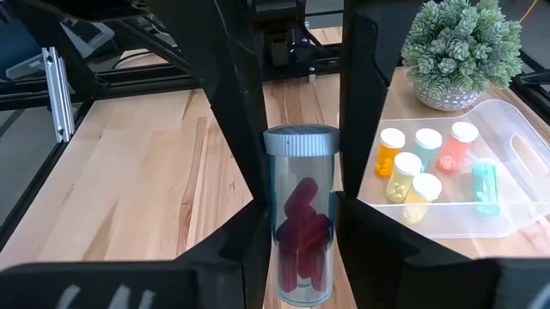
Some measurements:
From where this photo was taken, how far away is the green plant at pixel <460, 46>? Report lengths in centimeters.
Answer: Approximately 32.5 cm.
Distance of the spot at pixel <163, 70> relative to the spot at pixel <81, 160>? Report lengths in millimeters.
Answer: approx 216 mm
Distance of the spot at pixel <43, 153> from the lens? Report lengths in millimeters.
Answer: It's roughly 428 mm from the lens.
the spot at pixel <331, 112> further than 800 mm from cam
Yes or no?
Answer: no
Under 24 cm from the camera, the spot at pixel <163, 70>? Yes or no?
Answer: no
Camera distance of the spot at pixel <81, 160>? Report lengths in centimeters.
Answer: Somewhere near 41.3 cm.
